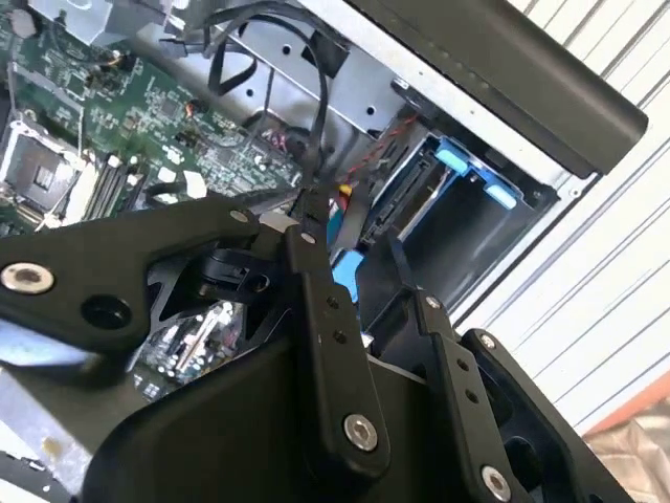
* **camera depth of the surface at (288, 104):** 340 millimetres.
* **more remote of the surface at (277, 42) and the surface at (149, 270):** The surface at (277, 42).
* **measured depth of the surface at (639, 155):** 339 millimetres.
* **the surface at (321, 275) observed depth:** 101 millimetres.
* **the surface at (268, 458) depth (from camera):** 62 millimetres.
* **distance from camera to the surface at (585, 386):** 425 millimetres.
